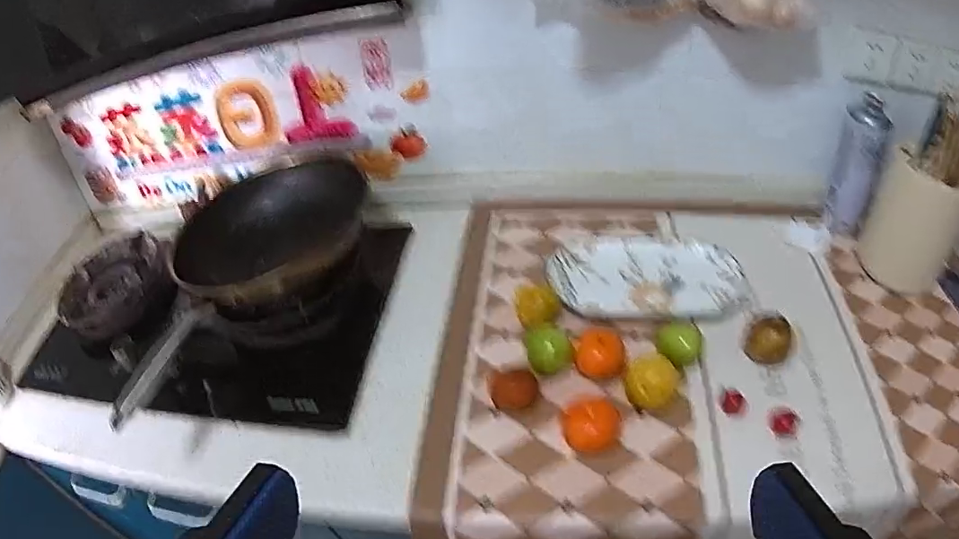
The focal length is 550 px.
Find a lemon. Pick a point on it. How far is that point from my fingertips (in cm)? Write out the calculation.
Where the fingertips would meet: at (521, 448), depth ≈ 13.1 cm
Lemon: at (649, 381), depth ≈ 57.6 cm
Ahead = object depth - fingertip depth = 57.6 - 13.1 = 44.5 cm
Right of the fingertips ≈ 13.7 cm
Down from the fingertips ≈ 4.7 cm
Total distance = √(ahead² + right² + down²) = √(44.5² + 13.7² + 4.7²) = 46.8 cm
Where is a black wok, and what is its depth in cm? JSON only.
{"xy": [275, 231], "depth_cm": 77.1}
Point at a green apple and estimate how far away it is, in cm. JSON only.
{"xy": [679, 340], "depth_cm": 62.4}
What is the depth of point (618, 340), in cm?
63.1
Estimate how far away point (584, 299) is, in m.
0.71
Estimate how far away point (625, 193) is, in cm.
88.6
